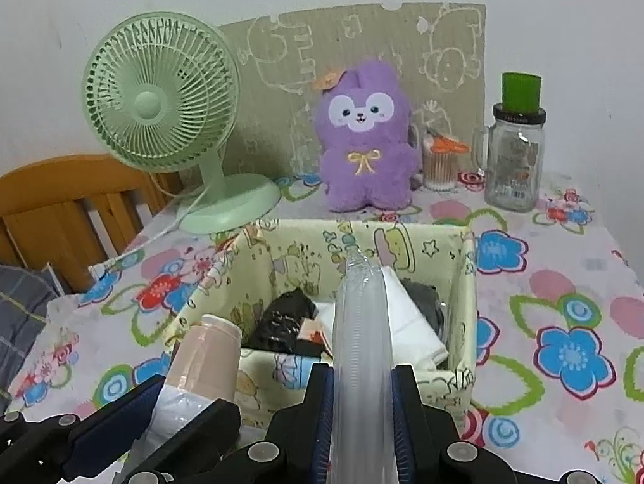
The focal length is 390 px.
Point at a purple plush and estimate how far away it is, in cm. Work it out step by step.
Pixel: (361, 120)
Endpoints: (319, 140), (407, 132)
Apparent size = sqrt((407 - 319)**2 + (140 - 132)**2) = 88 px
Real size ~ 12.3 cm
Distance = focal length * real size / apparent size = 390 * 12.3 / 88 = 54.5 cm
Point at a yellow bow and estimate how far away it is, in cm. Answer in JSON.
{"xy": [357, 157], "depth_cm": 50.1}
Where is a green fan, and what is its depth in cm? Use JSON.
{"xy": [160, 97], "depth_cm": 37.0}
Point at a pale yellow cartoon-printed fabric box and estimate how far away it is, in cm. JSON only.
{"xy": [273, 257], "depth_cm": 35.9}
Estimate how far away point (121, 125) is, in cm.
39.2
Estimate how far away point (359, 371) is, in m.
0.13
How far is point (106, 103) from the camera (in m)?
0.38
